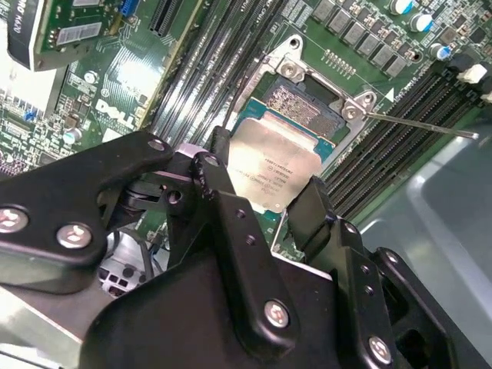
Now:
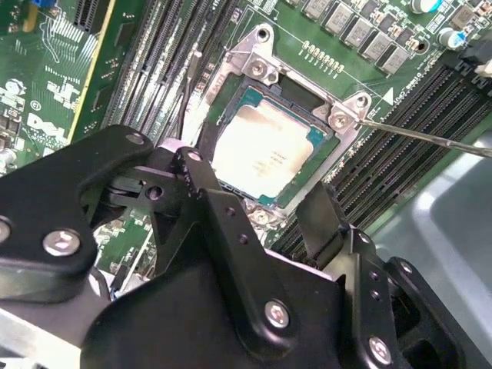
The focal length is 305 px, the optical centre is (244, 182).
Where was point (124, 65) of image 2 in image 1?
[183, 63]
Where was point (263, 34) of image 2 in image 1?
[294, 43]
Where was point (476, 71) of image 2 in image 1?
[457, 77]
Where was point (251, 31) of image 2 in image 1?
[285, 40]
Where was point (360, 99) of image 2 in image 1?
[367, 96]
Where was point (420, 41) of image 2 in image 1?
[415, 53]
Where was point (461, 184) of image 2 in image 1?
[447, 169]
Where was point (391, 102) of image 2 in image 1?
[392, 100]
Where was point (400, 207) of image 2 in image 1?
[397, 187]
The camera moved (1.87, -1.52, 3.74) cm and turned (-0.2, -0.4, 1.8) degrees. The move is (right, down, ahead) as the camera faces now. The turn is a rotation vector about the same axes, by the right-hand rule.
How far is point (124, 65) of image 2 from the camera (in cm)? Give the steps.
Match in image 1: (183, 63)
Lens distortion: small
With the camera's turn undone = (183, 63) rotated by (0.2, 0.4, -1.8) degrees = (181, 64)
Shift in x = 181 − 124 = 57 px
Pixels from centre = 181 − 244 = -63 px
Depth = (focal length × move right − pixels from centre × move ahead) / shift = (305 × 1.87 − (-63) × 3.74) / 57 = (570.35 − (-235.62)) / 57 = 805.97 / 57 = 14.1 cm
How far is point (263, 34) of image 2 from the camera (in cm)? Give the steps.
Match in image 1: (294, 43)
Lens distortion: small
With the camera's turn undone = (294, 43) rotated by (0.2, 0.4, -1.8) degrees = (292, 40)
Shift in x = 292 − 263 = 29 px
Pixels from centre = 292 − 244 = 48 px
Depth = (focal length × move right − pixels from centre × move ahead) / shift = (305 × 1.87 − 48 × 3.74) / 29 = (570.35 − 179.52) / 29 = 390.83 / 29 = 13.5 cm
